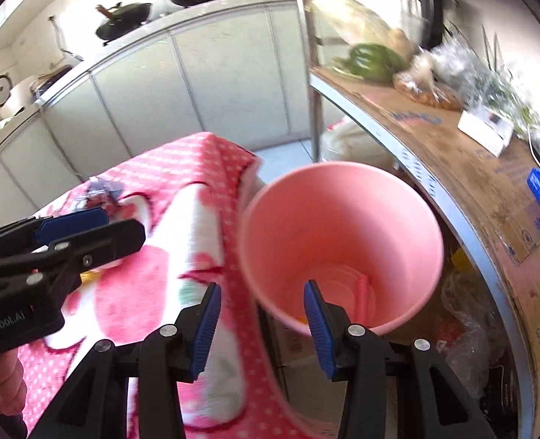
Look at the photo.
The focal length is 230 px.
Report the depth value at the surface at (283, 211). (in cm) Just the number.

31

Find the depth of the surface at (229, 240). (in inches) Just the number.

10

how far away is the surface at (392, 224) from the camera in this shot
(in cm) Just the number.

29

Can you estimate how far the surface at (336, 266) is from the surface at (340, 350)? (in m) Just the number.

0.38

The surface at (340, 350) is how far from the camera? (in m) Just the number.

0.07

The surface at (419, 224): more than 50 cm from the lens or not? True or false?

False.

